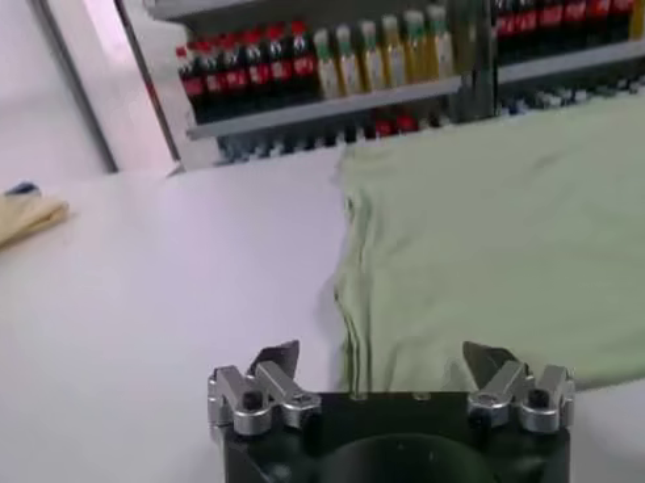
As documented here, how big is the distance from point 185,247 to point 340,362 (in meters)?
0.251

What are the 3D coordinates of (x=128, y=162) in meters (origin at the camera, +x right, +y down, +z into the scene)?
(-0.970, -0.397, 2.249)

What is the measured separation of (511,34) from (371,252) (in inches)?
48.72

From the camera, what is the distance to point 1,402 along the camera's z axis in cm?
30.0

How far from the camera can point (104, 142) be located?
2.113 meters

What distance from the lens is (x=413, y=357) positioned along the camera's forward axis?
25.1 cm

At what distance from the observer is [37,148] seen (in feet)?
7.002

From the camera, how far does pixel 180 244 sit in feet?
1.507

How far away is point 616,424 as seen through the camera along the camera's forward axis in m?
0.192

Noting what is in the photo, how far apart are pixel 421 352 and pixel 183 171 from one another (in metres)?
0.583

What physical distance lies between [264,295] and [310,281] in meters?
0.038

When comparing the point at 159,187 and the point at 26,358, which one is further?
the point at 159,187

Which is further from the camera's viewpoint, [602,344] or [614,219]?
[614,219]

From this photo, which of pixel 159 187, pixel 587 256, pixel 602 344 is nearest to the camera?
pixel 602 344

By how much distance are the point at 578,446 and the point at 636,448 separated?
0.077 feet

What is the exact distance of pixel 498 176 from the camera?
17.20 inches

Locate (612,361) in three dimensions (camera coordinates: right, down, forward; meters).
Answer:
(0.154, 0.064, 0.217)

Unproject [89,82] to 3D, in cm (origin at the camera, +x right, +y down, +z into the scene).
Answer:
(-105.5, -72.5, 205.6)

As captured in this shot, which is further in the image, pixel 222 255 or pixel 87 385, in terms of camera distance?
pixel 222 255

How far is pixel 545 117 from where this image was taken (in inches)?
21.87

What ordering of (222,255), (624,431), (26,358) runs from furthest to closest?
(222,255) > (26,358) > (624,431)

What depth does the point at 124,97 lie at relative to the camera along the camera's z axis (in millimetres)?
2107

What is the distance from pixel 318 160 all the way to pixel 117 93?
1.865 meters
